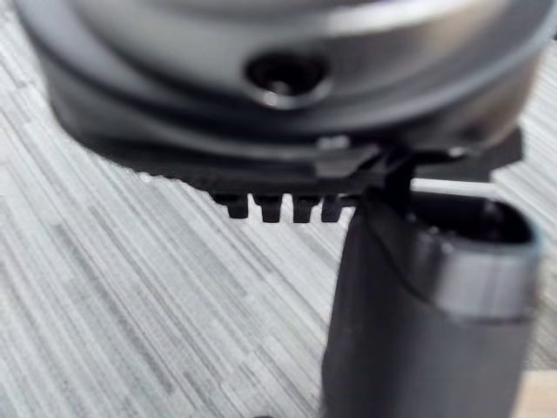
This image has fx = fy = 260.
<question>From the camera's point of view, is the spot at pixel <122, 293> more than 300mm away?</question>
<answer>yes</answer>
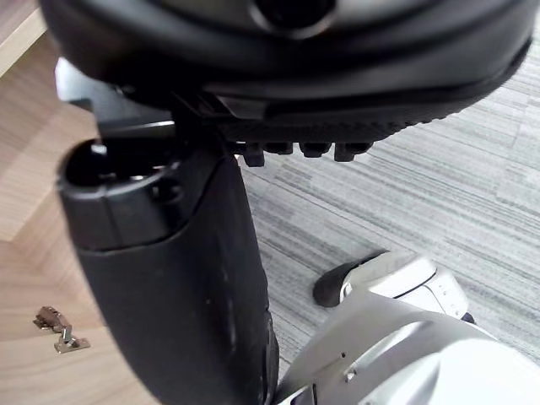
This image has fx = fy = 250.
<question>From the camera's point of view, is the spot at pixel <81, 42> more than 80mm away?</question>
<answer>no</answer>
